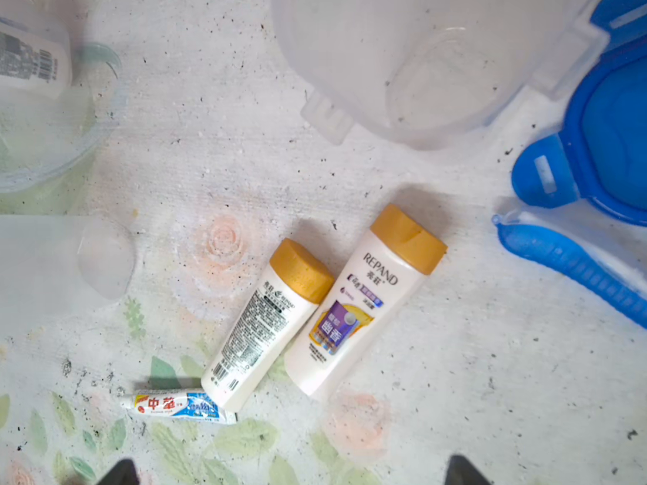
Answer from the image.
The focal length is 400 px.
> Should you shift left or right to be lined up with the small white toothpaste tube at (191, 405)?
left
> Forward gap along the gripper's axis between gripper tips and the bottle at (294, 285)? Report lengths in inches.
6.0
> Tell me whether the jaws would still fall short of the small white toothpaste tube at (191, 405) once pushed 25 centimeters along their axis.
No.
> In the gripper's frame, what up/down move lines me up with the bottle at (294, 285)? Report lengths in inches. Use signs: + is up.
-1.7
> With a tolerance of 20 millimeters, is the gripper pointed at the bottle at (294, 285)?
No.
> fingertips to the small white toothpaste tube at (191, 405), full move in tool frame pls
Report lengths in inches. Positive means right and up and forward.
(-3.1, -6.1, 6.5)
